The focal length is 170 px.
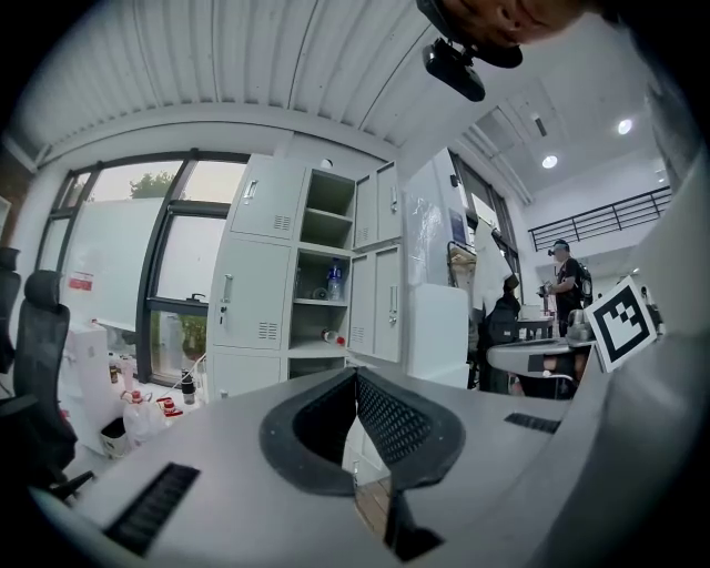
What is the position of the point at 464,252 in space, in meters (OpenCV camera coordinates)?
(1.070, -0.328, 1.450)

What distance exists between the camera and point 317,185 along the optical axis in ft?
2.778

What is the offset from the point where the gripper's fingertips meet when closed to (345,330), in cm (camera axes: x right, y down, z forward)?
(-5.2, 16.2, 68.9)

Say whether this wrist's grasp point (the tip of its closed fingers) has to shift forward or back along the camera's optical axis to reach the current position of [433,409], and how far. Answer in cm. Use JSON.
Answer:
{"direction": "back", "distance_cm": 5.3}

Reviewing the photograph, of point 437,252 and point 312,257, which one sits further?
point 437,252

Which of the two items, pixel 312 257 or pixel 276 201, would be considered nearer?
pixel 276 201

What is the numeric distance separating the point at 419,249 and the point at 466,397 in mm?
1036

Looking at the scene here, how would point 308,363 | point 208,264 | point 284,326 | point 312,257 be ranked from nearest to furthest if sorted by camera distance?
point 284,326
point 312,257
point 308,363
point 208,264

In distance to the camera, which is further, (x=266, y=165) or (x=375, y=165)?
(x=375, y=165)

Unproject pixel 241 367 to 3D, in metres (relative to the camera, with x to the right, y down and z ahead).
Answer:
(-0.430, 0.312, 0.530)

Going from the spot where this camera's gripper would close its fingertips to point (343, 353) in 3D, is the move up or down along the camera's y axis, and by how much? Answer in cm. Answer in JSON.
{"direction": "down", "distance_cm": 23.8}

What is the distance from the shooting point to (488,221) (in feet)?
10.267

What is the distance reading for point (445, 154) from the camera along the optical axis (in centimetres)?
226.0

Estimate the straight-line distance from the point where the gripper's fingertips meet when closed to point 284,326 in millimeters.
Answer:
591

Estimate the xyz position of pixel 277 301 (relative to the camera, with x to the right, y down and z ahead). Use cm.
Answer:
(-30.0, 6.0, 62.1)

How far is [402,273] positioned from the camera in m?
0.583

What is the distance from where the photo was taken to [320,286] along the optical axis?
3.519 feet

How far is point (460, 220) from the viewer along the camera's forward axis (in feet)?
6.414

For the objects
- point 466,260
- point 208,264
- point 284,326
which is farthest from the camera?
point 466,260

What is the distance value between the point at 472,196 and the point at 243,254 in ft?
13.987

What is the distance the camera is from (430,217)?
1.131 meters

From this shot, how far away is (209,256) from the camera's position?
1093 millimetres

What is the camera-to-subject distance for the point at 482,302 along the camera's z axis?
46.67 inches

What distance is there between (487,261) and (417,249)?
765 millimetres

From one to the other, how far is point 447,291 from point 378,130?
1.754m

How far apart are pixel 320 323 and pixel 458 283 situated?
129.7 centimetres

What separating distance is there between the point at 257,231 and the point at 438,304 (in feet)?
3.185
